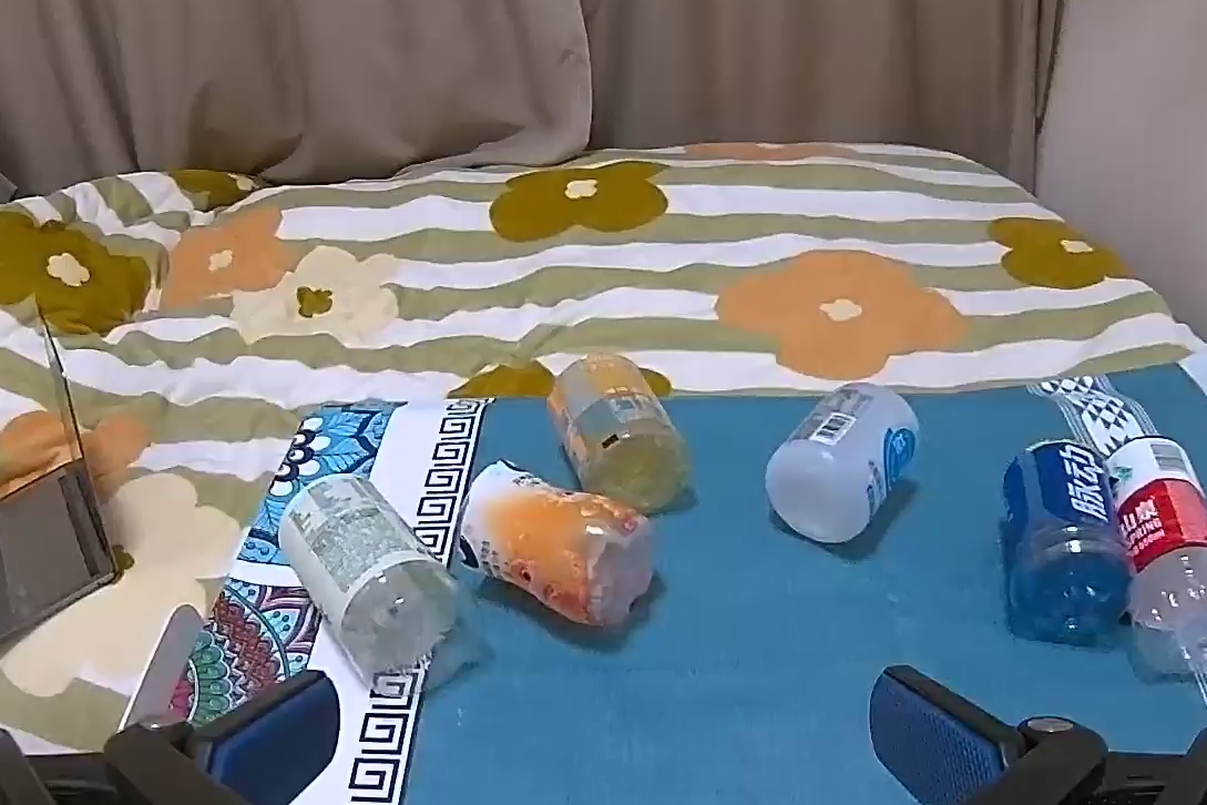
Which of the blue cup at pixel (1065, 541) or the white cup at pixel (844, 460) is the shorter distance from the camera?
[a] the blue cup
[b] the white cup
[a]
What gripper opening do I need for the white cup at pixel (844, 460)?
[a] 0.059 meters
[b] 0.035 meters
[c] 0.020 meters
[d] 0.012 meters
[a]
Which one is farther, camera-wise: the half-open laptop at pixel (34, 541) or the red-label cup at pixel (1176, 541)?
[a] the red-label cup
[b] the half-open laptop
[b]
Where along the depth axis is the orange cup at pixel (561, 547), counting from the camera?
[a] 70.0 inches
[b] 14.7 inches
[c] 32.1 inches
[b]
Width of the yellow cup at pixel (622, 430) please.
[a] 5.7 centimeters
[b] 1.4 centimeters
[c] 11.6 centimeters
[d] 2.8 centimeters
[a]
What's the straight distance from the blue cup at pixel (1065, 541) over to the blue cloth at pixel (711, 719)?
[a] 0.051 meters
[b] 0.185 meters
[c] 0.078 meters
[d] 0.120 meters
[b]
